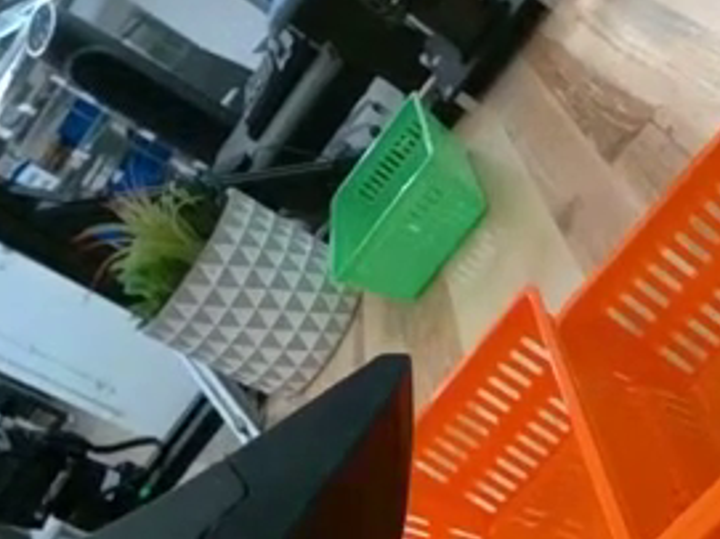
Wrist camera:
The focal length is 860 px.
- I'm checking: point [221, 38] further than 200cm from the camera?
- Yes.
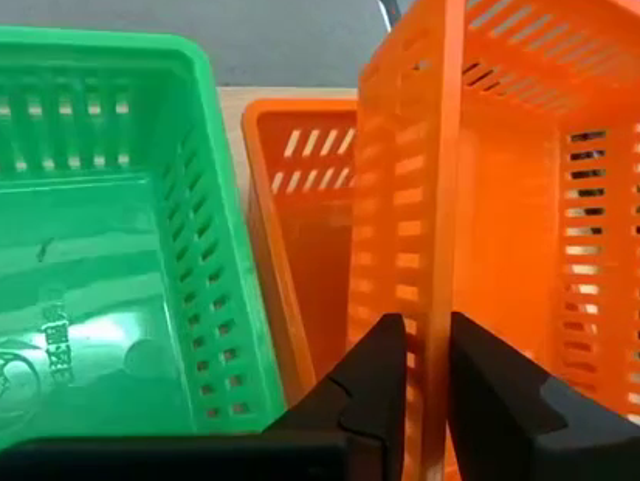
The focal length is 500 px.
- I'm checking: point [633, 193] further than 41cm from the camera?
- No.
